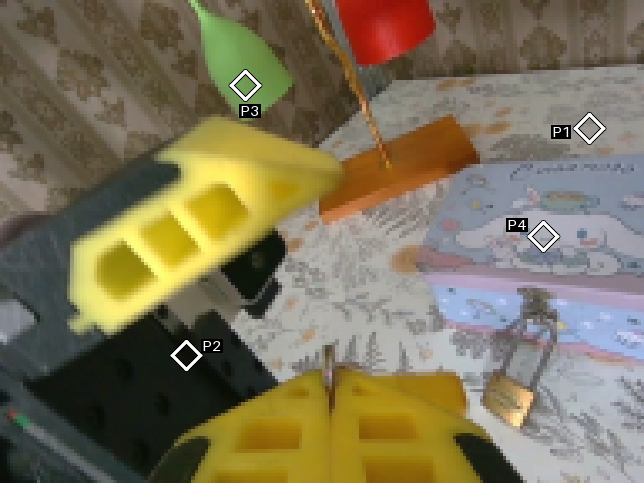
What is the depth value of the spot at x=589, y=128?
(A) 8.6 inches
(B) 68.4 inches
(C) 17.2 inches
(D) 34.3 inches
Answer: C
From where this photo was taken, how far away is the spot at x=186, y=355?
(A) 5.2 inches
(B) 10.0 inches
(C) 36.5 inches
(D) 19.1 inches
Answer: A
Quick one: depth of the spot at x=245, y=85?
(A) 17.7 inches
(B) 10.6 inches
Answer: A
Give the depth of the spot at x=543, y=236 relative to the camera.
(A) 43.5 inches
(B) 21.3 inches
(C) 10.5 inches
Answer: C
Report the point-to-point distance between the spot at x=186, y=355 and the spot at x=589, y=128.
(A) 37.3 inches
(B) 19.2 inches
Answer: B
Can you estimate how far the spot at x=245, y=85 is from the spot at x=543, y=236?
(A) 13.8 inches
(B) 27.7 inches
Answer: A
